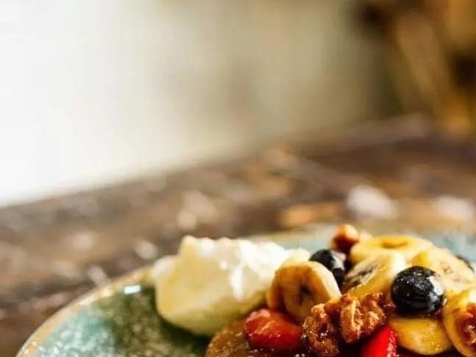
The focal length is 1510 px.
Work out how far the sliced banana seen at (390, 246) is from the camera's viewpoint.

59.7 cm

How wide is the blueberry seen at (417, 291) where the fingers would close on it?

1.8 cm

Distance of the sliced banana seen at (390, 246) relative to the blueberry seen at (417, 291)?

6.3 cm

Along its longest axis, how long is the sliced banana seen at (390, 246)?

3.2 cm

